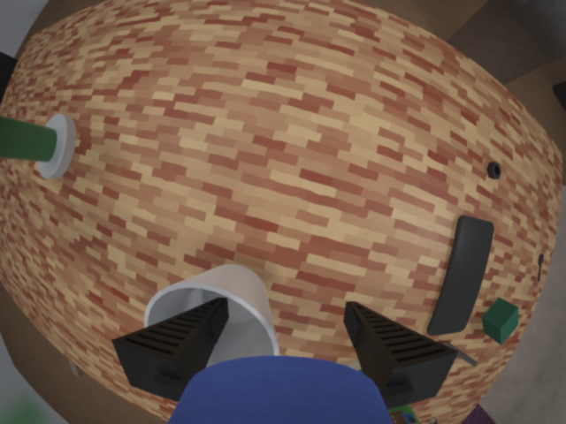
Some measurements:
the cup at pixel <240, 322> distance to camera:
196 mm
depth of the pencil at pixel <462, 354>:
194 mm
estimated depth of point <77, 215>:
197 mm
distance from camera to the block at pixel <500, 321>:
166 mm
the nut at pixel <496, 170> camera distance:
182 mm
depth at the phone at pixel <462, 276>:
186 mm
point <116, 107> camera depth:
188 mm
